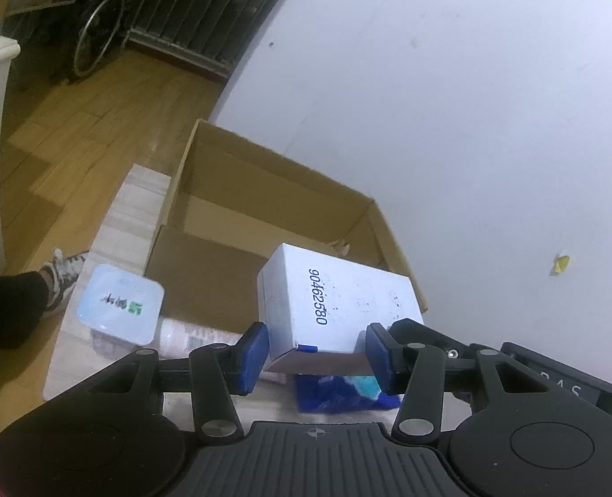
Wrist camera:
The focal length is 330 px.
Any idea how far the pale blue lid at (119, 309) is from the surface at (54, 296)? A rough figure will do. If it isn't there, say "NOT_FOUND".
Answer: around 50 centimeters
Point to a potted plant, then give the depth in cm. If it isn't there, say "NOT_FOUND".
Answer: NOT_FOUND
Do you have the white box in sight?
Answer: yes
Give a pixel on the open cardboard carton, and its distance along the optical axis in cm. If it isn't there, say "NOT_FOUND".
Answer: (246, 210), 50 centimeters
